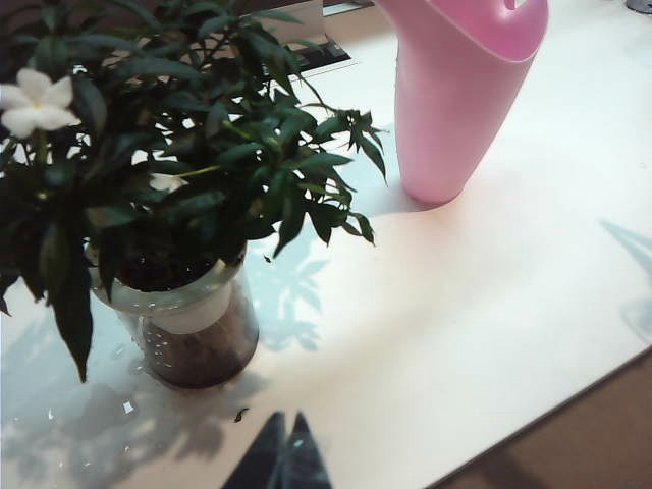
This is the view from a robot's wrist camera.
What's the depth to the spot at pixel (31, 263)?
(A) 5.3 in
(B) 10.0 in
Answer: A
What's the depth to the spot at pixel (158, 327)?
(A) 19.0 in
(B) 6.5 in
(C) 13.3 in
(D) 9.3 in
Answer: C
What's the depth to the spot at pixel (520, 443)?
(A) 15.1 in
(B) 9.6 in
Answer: A
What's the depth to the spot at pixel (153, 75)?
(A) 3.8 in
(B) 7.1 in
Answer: B
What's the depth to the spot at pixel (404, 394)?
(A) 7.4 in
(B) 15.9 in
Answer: B
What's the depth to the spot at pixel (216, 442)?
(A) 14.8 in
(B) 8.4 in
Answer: A
